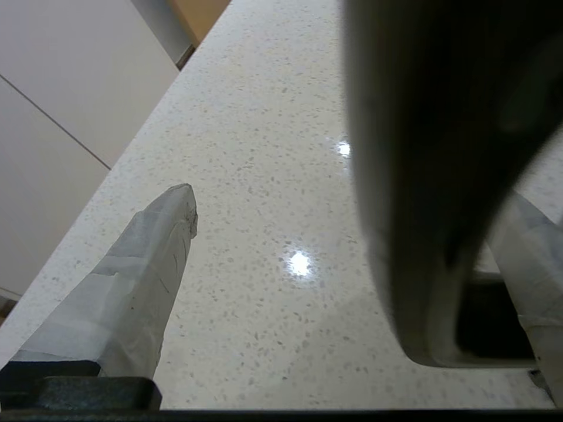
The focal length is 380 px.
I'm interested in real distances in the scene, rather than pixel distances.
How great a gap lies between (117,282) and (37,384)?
0.027 m

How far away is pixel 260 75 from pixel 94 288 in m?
0.346

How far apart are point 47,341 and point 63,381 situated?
12 millimetres

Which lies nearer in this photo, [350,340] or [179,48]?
[350,340]

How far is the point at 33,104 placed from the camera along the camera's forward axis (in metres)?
1.220

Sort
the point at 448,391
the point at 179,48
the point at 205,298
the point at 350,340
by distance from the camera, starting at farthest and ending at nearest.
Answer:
the point at 179,48 → the point at 205,298 → the point at 350,340 → the point at 448,391

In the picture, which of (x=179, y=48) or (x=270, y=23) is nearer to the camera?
(x=270, y=23)

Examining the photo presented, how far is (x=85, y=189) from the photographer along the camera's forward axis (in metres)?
1.409

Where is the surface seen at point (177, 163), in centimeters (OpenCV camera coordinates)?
(-10.1, -4.6, 37.6)

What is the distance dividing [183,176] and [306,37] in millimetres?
196

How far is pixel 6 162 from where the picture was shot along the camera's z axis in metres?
1.173

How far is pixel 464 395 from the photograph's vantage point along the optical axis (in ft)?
0.625

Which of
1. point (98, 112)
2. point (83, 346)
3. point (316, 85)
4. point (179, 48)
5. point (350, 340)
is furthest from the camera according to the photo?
point (179, 48)

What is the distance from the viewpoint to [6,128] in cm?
116.4

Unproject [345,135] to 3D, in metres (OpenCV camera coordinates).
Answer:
(0.052, -0.062, 0.313)

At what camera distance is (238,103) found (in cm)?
38.9

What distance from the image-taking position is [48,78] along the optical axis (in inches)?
49.11

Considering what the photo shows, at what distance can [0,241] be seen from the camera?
1.195 metres

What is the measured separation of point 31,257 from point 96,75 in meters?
0.665

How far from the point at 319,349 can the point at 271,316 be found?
0.135 feet

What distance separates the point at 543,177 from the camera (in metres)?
0.231

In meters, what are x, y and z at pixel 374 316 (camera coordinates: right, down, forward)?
(0.056, 0.065, 0.230)

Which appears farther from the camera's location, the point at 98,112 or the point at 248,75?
the point at 98,112
